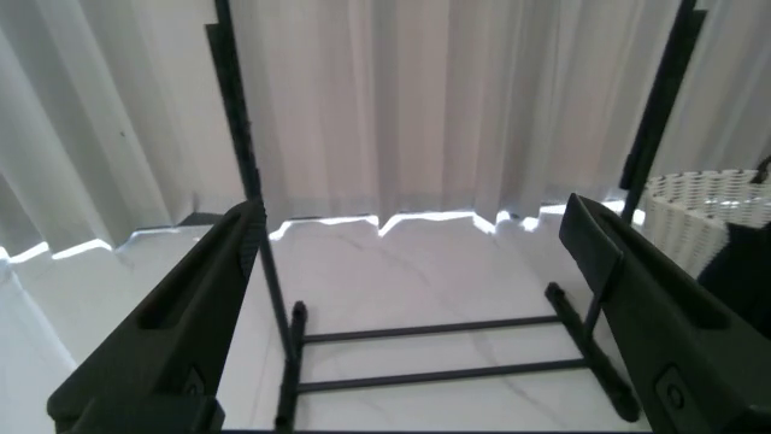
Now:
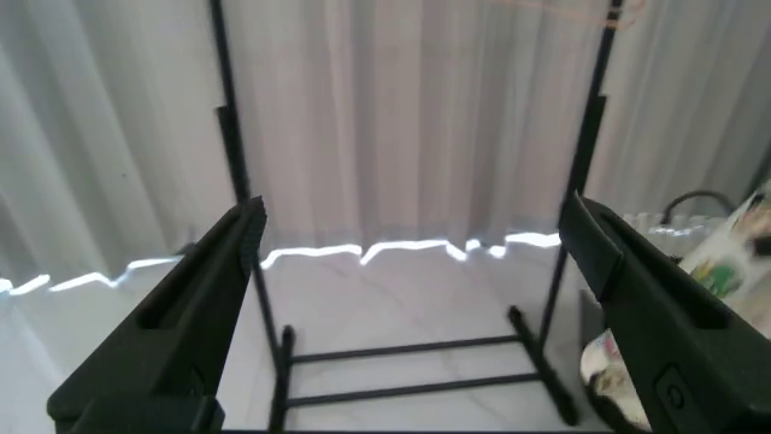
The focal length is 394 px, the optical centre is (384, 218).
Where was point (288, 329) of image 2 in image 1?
[299, 306]
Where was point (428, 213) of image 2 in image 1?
[454, 181]
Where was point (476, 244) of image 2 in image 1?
[506, 215]
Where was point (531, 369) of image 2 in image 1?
[577, 355]
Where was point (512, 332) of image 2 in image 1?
[552, 312]
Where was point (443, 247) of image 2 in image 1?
[470, 219]
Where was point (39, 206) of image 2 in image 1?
[30, 169]
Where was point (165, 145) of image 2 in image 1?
[165, 102]
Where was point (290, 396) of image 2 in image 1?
[302, 380]
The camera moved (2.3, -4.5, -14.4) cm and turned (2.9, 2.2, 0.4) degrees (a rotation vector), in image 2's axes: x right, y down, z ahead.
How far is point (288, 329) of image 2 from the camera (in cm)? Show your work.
Same point in image 1: (299, 306)
Lens distortion: small
With the camera's turn undone = (299, 306) rotated by (-2.9, -2.2, -0.4) degrees = (283, 329)
Parallax in x = 283 − 288 = -5 px, too small to triangulate
Estimated depth ≈ 118.8 cm
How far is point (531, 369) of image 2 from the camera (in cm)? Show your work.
Same point in image 1: (577, 355)
Lens distortion: small
With the camera's turn undone = (577, 355) rotated by (-2.9, -2.2, -0.4) degrees = (563, 374)
Parallax in x = 563 − 531 = 32 px
Pixels from centre = 563 − 384 = 179 px
Depth = (focal length × move right − pixels from centre × move ahead) ÷ parallax = (394 × 2.3 − 179 × (-14.4)) ÷ 32 = (906.2 − (-2577.6)) ÷ 32 = 3483.8 ÷ 32 = 108.9 cm
